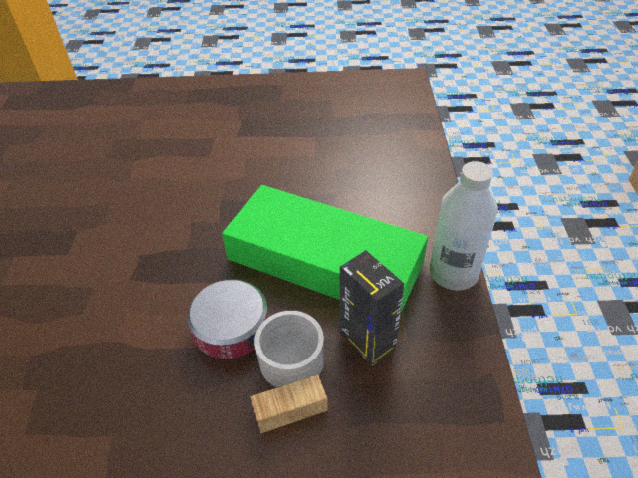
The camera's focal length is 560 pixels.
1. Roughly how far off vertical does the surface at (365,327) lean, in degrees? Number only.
0
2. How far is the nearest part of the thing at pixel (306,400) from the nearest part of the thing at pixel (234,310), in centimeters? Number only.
6.0
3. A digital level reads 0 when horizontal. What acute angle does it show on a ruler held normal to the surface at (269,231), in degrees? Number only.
90
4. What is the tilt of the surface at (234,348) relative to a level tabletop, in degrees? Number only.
89
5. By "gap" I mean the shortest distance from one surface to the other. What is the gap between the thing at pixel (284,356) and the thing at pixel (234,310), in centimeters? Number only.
0.5
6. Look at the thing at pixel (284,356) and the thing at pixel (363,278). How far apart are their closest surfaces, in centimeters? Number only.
2.7
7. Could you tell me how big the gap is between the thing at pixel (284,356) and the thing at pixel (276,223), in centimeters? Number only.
5.9
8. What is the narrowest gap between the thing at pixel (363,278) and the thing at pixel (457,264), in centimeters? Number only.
9.9
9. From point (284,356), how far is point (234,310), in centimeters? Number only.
7.2
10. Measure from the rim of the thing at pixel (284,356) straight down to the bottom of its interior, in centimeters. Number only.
4.0
